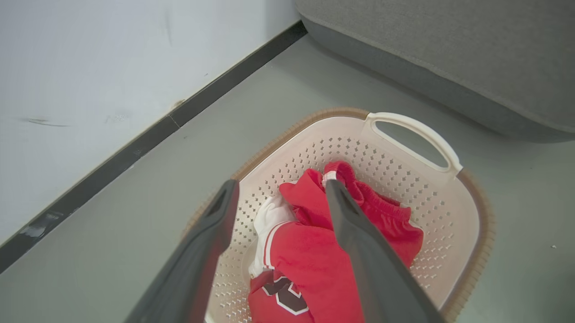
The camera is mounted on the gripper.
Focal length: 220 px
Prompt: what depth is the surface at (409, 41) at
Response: The surface at (409, 41) sits about 32.9 centimetres away.

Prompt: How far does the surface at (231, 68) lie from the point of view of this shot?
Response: Around 51.2 centimetres.

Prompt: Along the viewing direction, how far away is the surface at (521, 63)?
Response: Roughly 24.5 centimetres.

